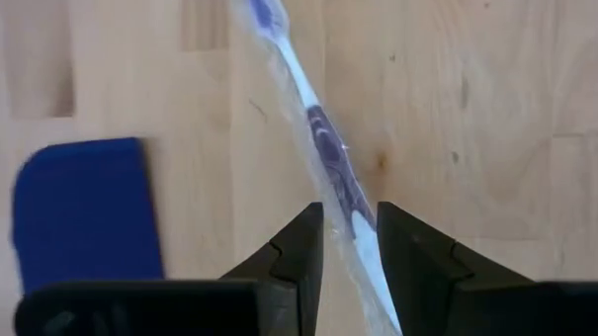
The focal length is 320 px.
[request] gap between jaw tips and the toothbrush @ (296, 74)?
[reply] 7 centimeters
